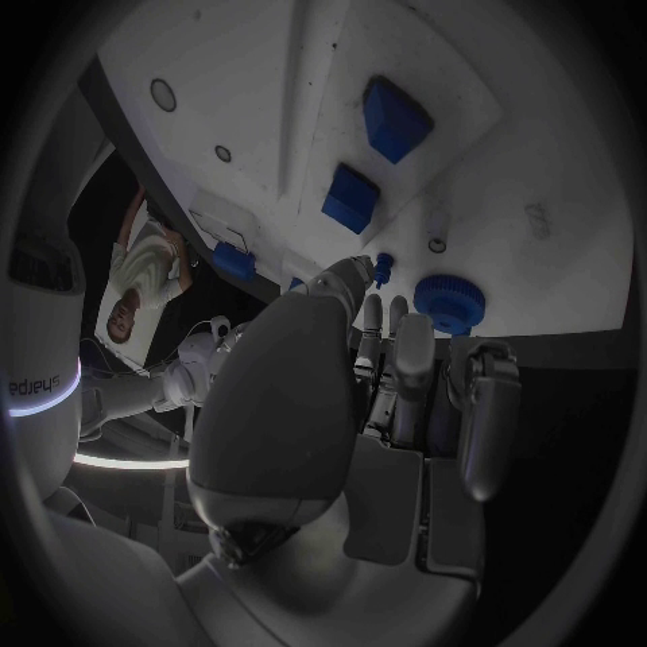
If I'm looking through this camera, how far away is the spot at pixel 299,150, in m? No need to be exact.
0.08 m.
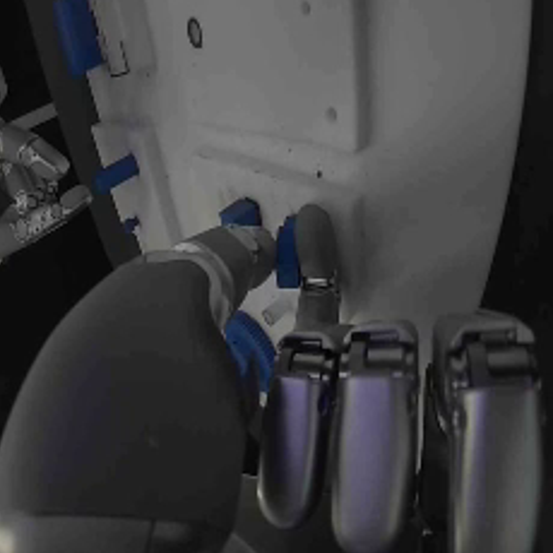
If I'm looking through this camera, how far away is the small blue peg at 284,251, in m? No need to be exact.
0.14 m.
